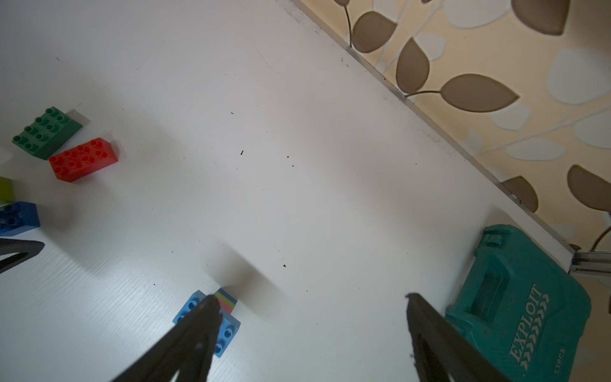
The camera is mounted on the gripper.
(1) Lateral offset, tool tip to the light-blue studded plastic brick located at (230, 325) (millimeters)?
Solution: Close to 91 mm left.
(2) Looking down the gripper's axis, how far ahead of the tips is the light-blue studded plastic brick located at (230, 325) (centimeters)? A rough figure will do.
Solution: Close to 9 cm.
